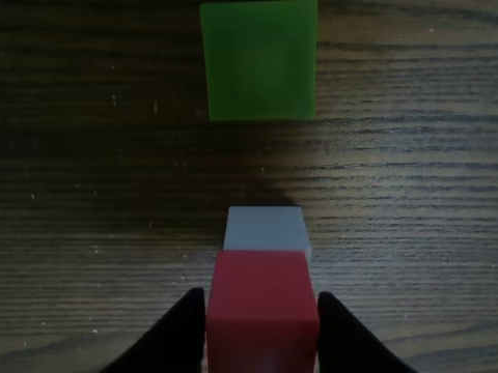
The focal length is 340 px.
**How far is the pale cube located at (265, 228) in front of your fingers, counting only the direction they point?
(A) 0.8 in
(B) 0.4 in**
A

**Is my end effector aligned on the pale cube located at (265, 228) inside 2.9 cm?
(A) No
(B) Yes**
B

